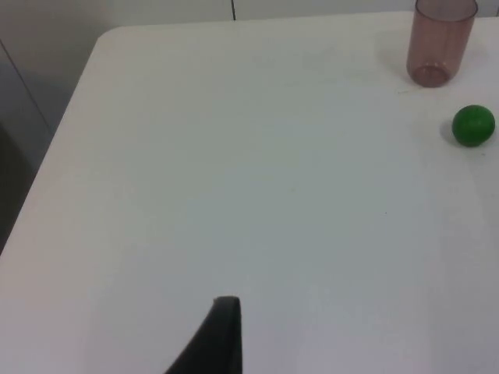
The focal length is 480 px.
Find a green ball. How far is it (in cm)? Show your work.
Position in the image: (473, 124)
Endpoints: (473, 105), (473, 146)
Span in the image = 146 - 105 = 41 px
Actual span: about 4.4 cm
Depth = focal length * actual span / span in the image = 480 * 4.4 / 41 = 51.5 cm
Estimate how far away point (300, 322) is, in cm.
41.6
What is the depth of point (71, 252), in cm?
48.4
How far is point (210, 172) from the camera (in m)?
0.543
